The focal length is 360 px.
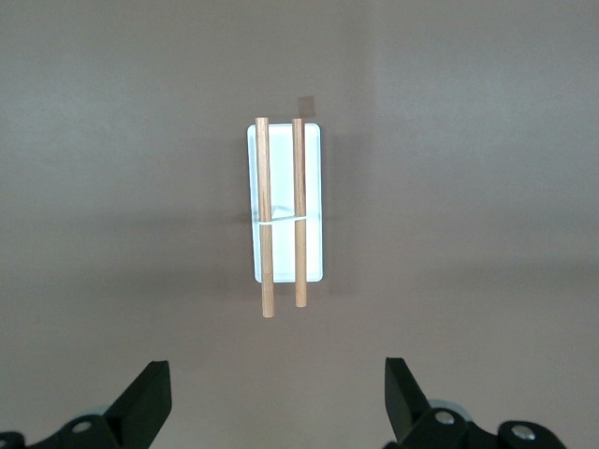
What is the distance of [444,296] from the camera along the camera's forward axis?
584mm

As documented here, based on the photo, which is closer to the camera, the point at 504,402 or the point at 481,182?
the point at 481,182

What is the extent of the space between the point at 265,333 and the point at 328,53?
441 millimetres

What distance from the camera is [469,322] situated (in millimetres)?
593

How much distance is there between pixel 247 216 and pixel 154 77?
24.1 centimetres

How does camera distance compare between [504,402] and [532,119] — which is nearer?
[532,119]

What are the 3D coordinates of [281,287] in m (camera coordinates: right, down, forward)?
(-0.034, 0.094, 0.580)

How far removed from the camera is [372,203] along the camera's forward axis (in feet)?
1.822

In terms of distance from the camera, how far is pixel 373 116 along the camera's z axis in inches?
20.93

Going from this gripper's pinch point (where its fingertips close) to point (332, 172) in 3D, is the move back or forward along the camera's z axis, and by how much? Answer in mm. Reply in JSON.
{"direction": "forward", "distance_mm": 382}

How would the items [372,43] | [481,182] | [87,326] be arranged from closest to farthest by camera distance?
[372,43] < [481,182] < [87,326]

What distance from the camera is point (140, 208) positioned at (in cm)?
55.5

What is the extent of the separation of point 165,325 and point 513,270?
57.0 cm

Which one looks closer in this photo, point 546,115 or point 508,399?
point 546,115

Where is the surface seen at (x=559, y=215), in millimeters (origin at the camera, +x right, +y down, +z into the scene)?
(400, -20, 560)

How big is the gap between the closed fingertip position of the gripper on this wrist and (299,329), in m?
0.442

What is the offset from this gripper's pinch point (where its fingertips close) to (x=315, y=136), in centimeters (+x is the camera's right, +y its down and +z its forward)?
(3.0, -19.8, 36.7)

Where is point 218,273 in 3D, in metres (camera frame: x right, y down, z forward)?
(-0.133, 0.071, 0.575)

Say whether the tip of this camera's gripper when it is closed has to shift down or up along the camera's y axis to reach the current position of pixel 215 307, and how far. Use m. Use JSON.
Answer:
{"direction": "down", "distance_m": 0.065}

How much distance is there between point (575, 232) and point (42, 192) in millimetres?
828

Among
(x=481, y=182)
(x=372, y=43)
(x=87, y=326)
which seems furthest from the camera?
(x=87, y=326)

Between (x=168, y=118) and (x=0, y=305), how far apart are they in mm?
412

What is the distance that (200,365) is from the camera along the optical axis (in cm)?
60.5

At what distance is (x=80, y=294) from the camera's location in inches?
22.84

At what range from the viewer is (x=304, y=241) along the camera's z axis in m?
0.463

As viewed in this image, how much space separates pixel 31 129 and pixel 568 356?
0.926 meters

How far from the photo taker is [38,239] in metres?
0.563
